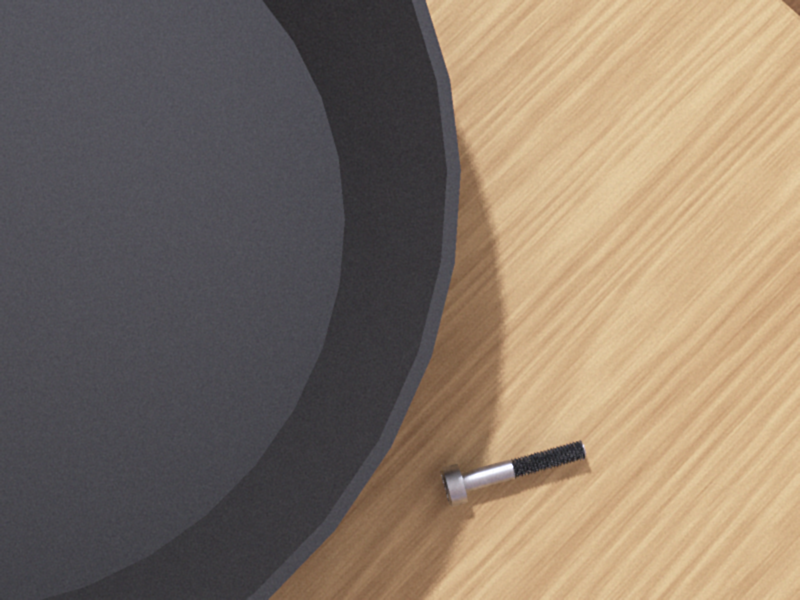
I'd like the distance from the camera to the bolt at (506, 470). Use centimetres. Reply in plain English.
The depth of the bolt at (506, 470) is 33.7 cm.
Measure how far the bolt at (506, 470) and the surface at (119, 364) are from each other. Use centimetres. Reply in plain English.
The estimated distance from the surface at (119, 364) to the bolt at (506, 470) is 9.6 cm.
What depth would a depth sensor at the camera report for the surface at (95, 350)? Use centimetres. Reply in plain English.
From the lens, the surface at (95, 350) is about 34.6 cm away.
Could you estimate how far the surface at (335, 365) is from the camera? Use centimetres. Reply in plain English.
The camera is separated from the surface at (335, 365) by 33.5 cm.
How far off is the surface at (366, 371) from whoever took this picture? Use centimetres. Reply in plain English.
In this image, the depth of the surface at (366, 371) is roughly 32.0 cm.
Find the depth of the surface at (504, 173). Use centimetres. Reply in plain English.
Along the camera's viewing axis, the surface at (504, 173) is 35.9 cm out.
